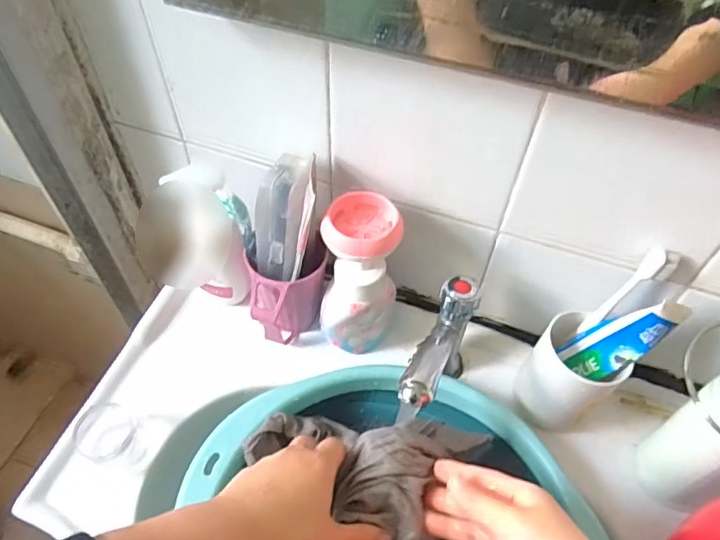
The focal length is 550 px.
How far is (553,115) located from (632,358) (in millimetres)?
214

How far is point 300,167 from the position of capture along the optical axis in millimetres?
462

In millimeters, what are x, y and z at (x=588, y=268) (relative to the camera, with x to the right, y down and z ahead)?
(193, -1, 468)

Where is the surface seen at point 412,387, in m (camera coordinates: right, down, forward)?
(0.040, 0.090, 0.425)

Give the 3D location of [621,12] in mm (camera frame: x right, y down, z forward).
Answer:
(132, -130, 279)

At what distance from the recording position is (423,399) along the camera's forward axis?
42.2 centimetres

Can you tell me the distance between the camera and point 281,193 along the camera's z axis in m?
0.45

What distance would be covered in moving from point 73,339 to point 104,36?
1243mm

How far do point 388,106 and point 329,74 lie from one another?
0.05 m

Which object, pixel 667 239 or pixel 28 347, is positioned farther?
pixel 28 347

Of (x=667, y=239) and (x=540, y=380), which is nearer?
(x=667, y=239)

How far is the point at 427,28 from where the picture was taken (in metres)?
0.61

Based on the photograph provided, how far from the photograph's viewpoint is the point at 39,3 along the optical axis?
1.465ft

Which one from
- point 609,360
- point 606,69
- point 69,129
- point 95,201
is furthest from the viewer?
point 95,201

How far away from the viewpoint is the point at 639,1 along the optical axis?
10.72 inches

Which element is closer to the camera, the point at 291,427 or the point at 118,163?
the point at 291,427

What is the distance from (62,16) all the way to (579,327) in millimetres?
518

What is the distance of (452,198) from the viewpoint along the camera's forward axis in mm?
468

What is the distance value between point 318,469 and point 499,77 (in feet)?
0.94

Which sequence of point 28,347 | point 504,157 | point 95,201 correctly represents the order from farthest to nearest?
point 28,347 → point 95,201 → point 504,157

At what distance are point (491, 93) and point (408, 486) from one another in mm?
281

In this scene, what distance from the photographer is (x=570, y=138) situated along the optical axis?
1.245 feet

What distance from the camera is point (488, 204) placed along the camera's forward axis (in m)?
0.45
